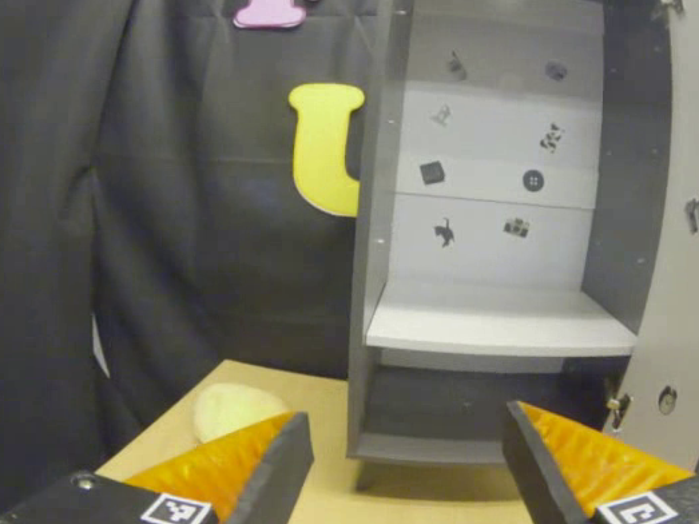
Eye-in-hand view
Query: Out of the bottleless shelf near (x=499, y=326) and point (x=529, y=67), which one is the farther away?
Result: The more distant is point (x=529, y=67).
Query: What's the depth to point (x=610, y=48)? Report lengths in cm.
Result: It's roughly 60.7 cm from the lens.
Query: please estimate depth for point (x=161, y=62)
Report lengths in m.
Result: 0.931 m from the camera.
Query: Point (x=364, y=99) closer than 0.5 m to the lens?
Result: No.
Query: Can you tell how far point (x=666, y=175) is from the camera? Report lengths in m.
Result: Looks like 0.440 m.
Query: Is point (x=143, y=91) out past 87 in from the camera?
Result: No.
